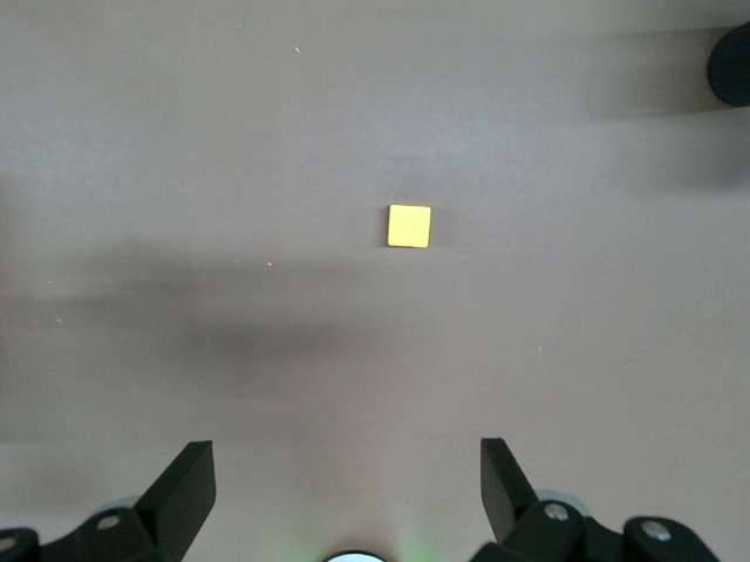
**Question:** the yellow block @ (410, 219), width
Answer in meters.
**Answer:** 0.049 m.

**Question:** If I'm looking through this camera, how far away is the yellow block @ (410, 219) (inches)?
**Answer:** 22.0 in.

